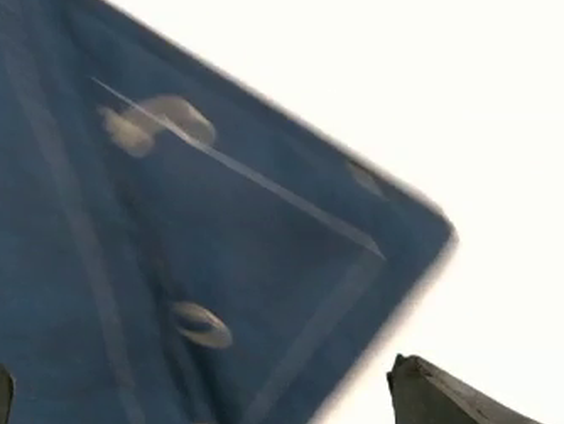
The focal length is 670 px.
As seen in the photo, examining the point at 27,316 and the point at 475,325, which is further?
the point at 27,316

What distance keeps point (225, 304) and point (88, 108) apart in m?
0.08

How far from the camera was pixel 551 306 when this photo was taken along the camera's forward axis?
210 mm

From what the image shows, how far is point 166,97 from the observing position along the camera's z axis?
0.22 metres

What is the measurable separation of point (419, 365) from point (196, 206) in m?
0.11

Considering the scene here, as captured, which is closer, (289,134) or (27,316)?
(289,134)

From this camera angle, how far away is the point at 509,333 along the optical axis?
21.2 cm

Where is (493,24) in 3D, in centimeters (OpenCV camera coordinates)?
(6.0, -5.3, 20.2)

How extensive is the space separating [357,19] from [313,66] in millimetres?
18

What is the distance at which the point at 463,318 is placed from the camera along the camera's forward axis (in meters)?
0.21

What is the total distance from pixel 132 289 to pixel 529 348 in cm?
13.2

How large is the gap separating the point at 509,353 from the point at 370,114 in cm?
8.7

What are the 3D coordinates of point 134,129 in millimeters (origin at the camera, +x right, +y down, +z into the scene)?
(-49, -27, 222)

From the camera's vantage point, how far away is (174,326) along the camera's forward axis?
0.751 feet

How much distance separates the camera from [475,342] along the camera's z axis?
0.703 feet

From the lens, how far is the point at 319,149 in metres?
0.21

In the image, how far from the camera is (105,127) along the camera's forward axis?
0.22m

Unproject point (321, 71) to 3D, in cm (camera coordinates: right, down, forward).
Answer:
(1.2, -4.2, 21.1)

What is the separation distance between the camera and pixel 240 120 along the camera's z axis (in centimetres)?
21.6

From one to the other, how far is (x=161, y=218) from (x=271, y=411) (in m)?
0.08

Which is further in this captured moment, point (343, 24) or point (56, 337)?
point (56, 337)
